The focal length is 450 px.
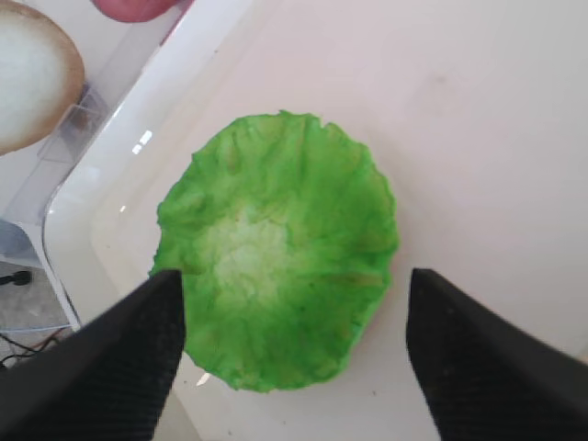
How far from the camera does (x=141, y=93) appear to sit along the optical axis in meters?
0.249

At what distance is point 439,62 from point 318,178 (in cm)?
7.3

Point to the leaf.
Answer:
(280,286)

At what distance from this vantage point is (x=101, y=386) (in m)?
0.075

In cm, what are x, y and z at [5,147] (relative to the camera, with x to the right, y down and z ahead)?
(-18.2, -3.7, 28.2)

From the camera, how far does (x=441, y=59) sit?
189 mm

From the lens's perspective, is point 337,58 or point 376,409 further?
point 337,58

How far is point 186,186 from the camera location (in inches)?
7.82

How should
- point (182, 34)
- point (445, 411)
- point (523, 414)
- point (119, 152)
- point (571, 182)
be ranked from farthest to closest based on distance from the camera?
point (119, 152) > point (182, 34) > point (571, 182) > point (445, 411) > point (523, 414)

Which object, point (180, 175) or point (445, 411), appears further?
point (180, 175)

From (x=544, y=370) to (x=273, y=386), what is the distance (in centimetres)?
12.1

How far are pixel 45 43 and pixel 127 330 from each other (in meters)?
0.234

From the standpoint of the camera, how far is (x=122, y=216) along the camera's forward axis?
26.7cm

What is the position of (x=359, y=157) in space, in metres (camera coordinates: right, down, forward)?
(0.024, -0.018, 0.169)

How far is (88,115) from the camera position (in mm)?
277

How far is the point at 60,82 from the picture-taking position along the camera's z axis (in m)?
0.276

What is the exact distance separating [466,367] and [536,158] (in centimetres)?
11.1

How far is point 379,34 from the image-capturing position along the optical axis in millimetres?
204
